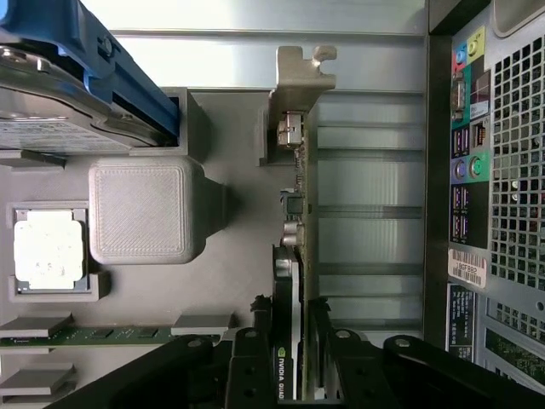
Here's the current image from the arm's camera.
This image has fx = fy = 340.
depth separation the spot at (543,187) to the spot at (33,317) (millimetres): 80
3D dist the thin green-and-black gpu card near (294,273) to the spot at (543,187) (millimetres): 115
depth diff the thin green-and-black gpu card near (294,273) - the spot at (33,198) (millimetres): -79
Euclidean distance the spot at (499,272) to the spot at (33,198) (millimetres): 288
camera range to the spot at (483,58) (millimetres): 184
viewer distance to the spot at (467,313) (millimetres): 218
